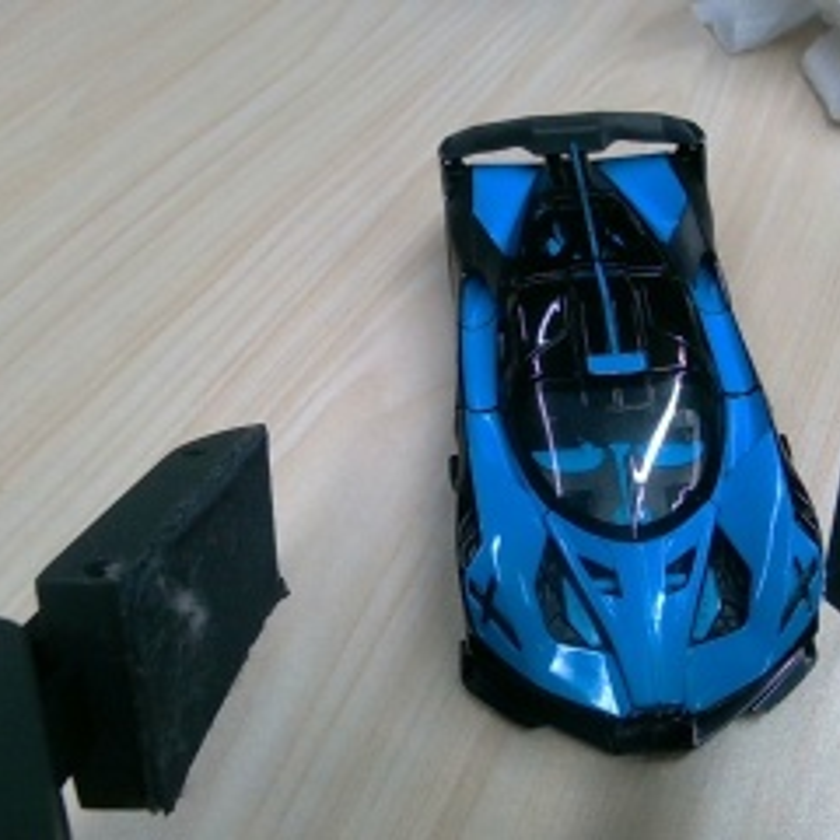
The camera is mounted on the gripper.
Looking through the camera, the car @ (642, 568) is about 13.7 centimeters away.
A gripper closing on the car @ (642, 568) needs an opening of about 6.2 centimeters.
